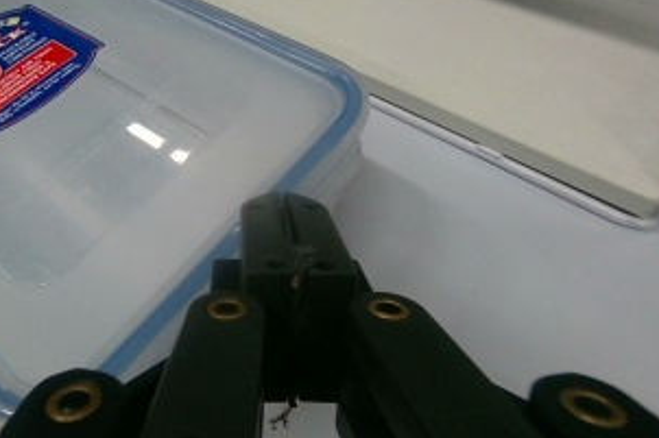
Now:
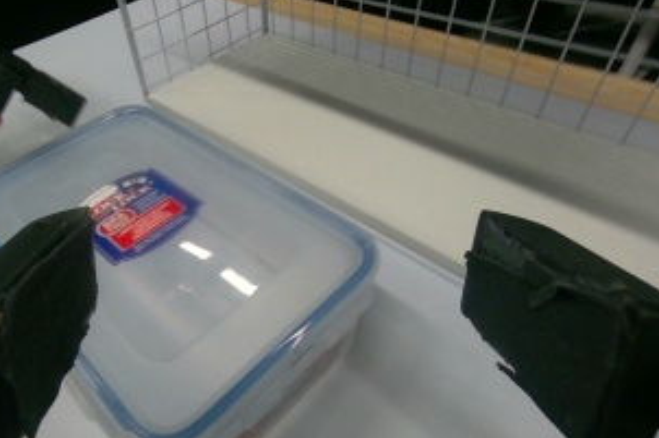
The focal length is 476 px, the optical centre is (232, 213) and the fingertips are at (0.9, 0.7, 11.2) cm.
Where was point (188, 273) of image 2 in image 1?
[80, 146]
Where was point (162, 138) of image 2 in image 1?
out of view
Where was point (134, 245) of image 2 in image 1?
out of view
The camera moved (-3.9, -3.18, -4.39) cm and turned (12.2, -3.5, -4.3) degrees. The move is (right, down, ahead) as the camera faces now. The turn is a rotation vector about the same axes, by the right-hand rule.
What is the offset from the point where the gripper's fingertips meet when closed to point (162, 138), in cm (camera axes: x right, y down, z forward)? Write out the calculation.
Same point in image 1: out of view, so can't triangulate
Depth ≈ 26.7 cm
Right of the camera = (x - centre x) × depth / focal length = (162 - 232) × 26.7 / 476 = -3.9 cm
Down from the camera = (y - centre y) × depth / focal length = (138 - 213) × 26.7 / 476 = -4.2 cm
Offset = (right, down, depth) - fingertips = (-3.9, -4.2, 26.7) - (0.9, 0.7, 11.2) = (-4.8, -4.9, 15.5) cm
Would closing now pinch that exact spot? no
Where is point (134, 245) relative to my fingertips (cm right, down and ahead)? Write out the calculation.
Same point in image 1: out of view, so can't triangulate
Depth ≈ 20.5 cm
Right of the camera = (x - centre x) × depth / focal length = (134 - 232) × 20.5 / 476 = -4.2 cm
Down from the camera = (y - centre y) × depth / focal length = (245 - 213) × 20.5 / 476 = 1.4 cm
Offset = (right, down, depth) - fingertips = (-4.2, 1.4, 20.5) - (0.9, 0.7, 11.2) = (-5.1, 0.7, 9.3) cm
Would closing now pinch that exact spot? no
